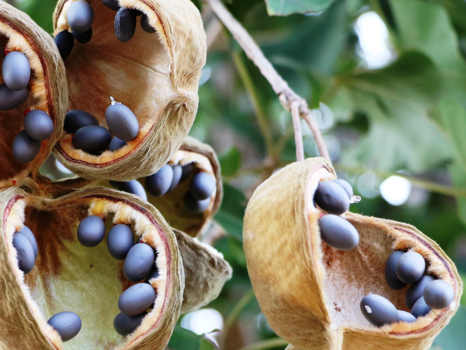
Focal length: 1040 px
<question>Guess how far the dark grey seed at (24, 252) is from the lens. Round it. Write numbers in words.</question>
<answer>Thirty-three centimetres.</answer>
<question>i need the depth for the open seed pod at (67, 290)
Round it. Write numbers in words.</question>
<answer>Thirty-seven centimetres.</answer>
